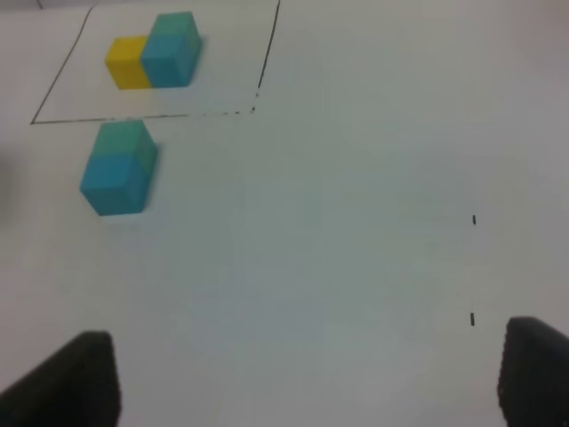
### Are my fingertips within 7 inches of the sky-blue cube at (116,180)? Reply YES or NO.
NO

